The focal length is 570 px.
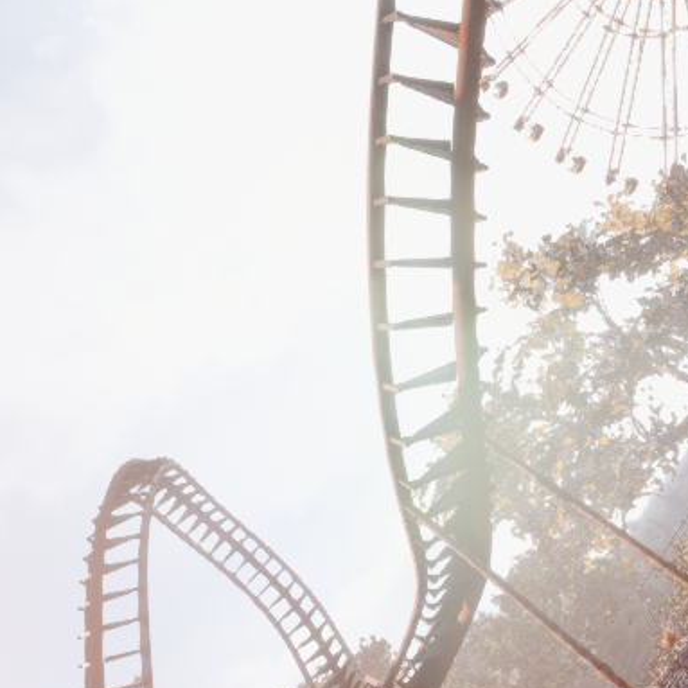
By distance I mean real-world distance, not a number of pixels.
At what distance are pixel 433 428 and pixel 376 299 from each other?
93.5 inches

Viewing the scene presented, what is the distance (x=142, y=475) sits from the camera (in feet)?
83.0

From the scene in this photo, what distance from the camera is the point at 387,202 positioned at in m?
8.60

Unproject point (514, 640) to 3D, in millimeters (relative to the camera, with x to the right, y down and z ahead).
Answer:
(21792, 37198, 71167)

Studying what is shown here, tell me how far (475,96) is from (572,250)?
177ft

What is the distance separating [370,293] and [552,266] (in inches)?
2261

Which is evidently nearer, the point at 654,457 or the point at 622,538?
the point at 622,538

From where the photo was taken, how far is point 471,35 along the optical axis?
8610 mm

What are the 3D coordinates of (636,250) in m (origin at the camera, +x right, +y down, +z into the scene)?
(37.55, -11.90, 70.35)

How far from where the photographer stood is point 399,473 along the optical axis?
391 inches

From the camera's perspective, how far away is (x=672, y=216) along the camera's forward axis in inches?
2813

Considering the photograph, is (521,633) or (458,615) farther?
(521,633)

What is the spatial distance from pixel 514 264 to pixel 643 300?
2056 cm

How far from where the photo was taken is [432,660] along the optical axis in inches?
616

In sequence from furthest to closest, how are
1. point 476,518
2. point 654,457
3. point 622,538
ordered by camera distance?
1. point 654,457
2. point 476,518
3. point 622,538

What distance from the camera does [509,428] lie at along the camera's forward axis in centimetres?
4731

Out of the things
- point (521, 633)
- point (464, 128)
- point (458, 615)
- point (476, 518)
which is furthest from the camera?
point (521, 633)

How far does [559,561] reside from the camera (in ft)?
229

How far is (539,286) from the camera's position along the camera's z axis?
2499 inches

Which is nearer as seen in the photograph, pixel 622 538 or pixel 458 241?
pixel 458 241

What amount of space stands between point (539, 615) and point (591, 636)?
70482 millimetres

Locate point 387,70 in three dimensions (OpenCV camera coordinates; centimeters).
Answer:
(72, -427, 892)

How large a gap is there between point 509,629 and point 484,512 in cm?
7125
